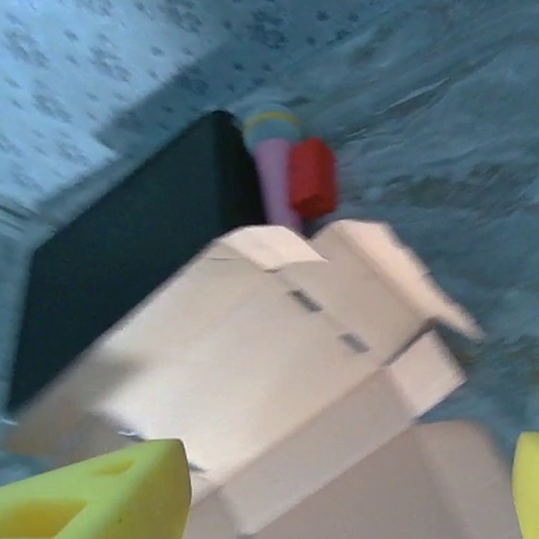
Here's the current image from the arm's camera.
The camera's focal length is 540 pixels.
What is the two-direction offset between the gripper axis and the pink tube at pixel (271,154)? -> Left by 63 mm, down by 44 mm.
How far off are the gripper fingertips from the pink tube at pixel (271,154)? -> 395 mm.
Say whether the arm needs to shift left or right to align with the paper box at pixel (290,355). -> Left.
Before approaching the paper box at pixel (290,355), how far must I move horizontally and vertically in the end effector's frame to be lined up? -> Left by 34 mm, down by 123 mm.
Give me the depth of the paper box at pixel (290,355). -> 332 mm.
